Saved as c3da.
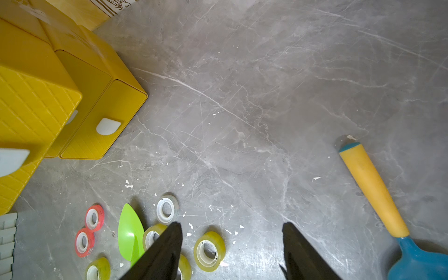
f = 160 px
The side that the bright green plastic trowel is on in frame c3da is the left.
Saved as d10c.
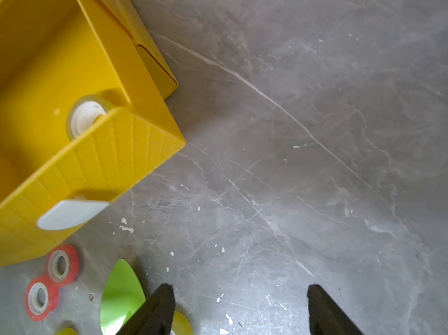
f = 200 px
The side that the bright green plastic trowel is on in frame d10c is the left.
